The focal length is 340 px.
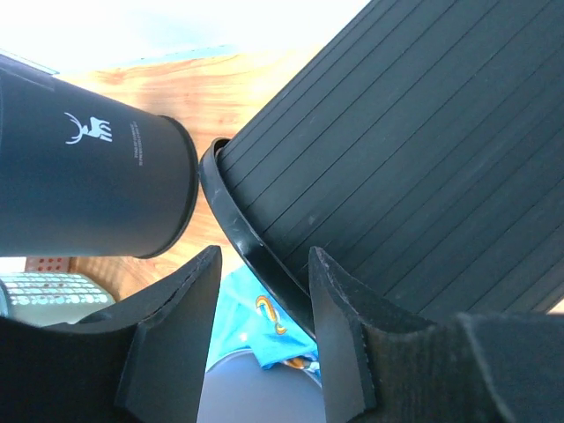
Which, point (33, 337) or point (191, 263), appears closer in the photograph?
point (33, 337)

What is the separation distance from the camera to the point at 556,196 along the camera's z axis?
17.1 centimetres

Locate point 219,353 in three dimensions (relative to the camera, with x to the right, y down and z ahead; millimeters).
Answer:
(-77, 187, 441)

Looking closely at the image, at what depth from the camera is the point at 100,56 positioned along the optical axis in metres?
0.636

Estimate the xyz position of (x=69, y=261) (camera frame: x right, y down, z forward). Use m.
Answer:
(-0.411, 0.102, 0.664)

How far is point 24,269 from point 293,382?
0.538m

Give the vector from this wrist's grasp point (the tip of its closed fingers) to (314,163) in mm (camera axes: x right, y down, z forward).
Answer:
(26, -46, 47)

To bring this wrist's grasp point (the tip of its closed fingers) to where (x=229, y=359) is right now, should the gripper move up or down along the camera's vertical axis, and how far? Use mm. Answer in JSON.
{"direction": "down", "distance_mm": 165}

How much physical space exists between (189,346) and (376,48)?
7.19 inches

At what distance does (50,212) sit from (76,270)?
35.5 cm

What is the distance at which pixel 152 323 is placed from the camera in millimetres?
69

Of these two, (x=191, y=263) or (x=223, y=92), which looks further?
(x=223, y=92)

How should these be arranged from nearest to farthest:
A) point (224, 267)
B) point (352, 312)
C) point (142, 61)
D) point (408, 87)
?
point (352, 312) < point (408, 87) < point (224, 267) < point (142, 61)

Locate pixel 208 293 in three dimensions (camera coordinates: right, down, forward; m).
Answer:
(-0.025, 0.030, 0.120)

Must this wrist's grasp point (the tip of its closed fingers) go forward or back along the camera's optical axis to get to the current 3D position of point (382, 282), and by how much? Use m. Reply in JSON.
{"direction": "forward", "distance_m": 0.031}

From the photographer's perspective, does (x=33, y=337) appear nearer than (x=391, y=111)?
Yes

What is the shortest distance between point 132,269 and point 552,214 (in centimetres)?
55.4

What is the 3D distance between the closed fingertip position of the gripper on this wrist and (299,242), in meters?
0.047

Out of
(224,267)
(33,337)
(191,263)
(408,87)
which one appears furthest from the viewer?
(224,267)

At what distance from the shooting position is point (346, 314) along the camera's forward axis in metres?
0.078

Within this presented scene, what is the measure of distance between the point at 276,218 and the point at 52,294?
454mm

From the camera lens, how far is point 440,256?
0.177m

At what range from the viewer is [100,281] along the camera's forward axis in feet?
2.001

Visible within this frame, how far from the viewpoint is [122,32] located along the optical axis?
523 millimetres

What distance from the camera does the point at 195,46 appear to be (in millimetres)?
525

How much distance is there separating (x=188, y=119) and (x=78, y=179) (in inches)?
8.07

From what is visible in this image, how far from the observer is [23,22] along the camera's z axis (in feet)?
1.813
